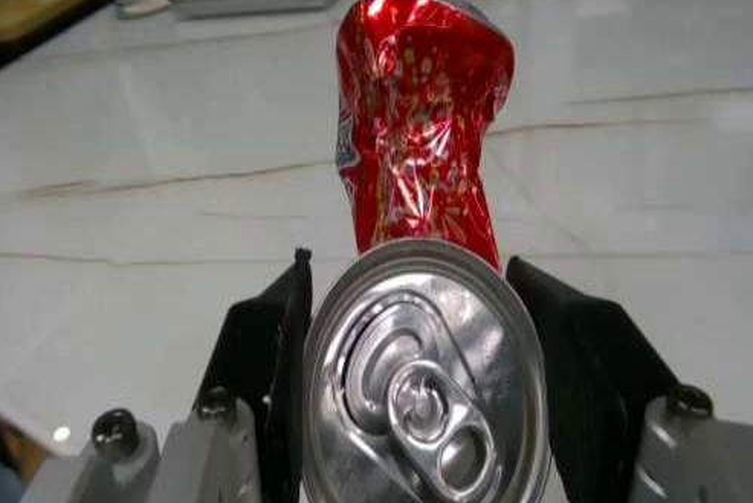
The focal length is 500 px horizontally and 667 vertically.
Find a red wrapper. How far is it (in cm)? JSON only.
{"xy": [426, 66], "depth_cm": 14.5}
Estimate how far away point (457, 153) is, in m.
0.15
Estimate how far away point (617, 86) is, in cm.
36.5
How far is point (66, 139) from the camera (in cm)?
55.5
